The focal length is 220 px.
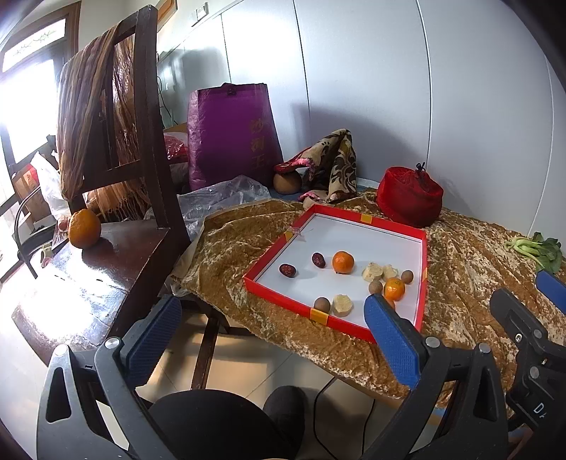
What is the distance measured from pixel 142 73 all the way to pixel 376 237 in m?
0.558

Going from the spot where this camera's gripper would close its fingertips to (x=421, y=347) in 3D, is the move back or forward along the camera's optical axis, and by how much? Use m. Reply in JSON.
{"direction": "back", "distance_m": 0.071}

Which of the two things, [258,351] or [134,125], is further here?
[258,351]

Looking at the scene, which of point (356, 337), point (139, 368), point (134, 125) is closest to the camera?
point (139, 368)

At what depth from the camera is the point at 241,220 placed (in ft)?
1.462

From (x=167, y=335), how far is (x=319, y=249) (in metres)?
0.339

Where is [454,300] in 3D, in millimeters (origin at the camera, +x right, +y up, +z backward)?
(300, -112, -253)

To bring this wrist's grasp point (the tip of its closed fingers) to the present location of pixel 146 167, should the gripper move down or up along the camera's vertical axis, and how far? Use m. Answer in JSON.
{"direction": "up", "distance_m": 0.151}

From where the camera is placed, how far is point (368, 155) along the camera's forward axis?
57.7cm

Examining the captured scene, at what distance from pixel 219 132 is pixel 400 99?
0.481 metres

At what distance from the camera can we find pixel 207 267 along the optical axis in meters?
0.383

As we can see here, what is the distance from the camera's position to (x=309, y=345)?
25.7cm

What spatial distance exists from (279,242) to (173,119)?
139.0 centimetres

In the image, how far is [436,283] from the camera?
0.966ft

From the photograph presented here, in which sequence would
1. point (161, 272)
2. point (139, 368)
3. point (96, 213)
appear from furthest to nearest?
1. point (96, 213)
2. point (161, 272)
3. point (139, 368)

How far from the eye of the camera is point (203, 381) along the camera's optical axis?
43.5 cm

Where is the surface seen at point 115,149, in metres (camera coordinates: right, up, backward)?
(-0.324, 0.171, -0.344)

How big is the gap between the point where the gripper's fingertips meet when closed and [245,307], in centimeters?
22.5

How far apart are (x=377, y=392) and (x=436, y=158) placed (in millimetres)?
553

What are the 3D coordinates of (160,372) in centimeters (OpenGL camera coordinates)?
(-38.1, -48.0, -56.3)

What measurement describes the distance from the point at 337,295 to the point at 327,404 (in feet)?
1.357

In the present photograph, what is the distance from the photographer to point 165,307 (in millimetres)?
91

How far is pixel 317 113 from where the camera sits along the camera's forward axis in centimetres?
62.1

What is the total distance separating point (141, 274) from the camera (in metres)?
0.283

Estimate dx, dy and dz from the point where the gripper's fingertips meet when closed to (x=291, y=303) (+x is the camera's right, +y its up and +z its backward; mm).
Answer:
(27, -62, -153)

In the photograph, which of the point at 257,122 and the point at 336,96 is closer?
the point at 257,122
